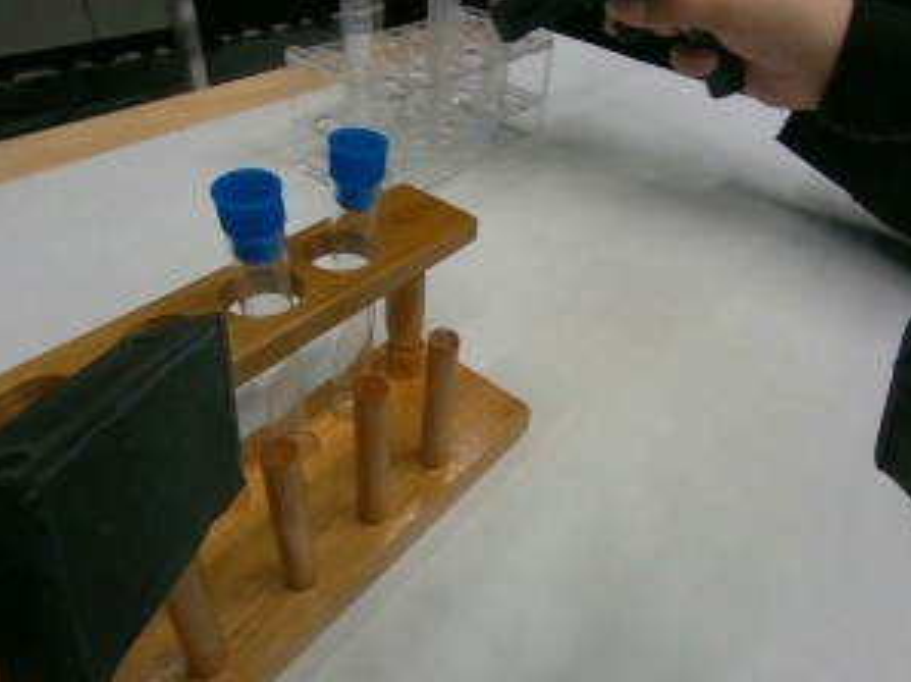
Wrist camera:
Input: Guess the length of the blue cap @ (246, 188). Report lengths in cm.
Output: 2 centimetres
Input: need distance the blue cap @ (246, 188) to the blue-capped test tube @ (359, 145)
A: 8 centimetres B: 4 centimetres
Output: B
